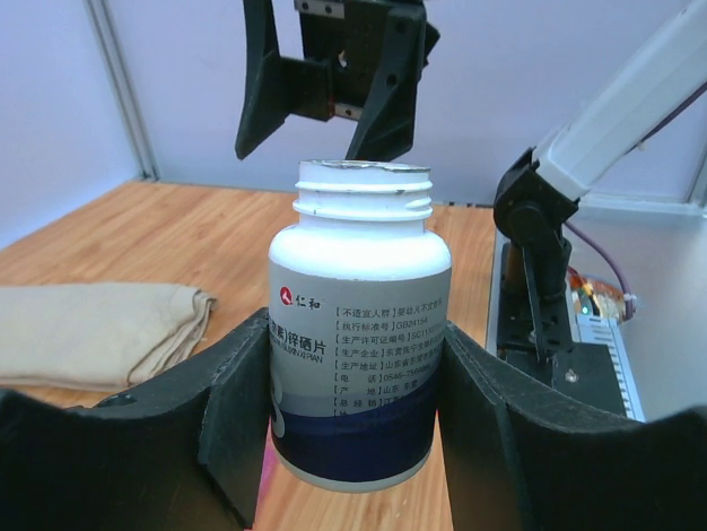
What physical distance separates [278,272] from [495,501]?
68 mm

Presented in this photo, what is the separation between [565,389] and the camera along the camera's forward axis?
0.378 metres

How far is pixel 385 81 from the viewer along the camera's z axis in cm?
30.4

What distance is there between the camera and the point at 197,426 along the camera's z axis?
0.074 metres

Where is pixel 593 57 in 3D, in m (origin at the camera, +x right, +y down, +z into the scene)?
(0.344, -0.298, 0.623)

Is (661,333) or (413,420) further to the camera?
(661,333)

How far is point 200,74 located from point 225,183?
0.217 metres

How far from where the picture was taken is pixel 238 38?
0.763 m

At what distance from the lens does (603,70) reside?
0.628m

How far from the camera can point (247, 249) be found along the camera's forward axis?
2.056 feet

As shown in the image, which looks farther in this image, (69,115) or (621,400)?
(69,115)

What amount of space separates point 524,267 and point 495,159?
35.0 cm

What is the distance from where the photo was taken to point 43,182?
2.454 ft

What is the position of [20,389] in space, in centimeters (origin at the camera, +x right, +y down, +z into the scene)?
(-31.6, 11.7, 41.6)

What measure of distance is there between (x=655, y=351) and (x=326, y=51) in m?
0.405

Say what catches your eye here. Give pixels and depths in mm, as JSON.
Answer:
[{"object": "bottle", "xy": [360, 333], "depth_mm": 103}]

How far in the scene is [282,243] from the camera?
11.1cm

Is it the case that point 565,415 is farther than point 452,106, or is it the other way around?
point 452,106
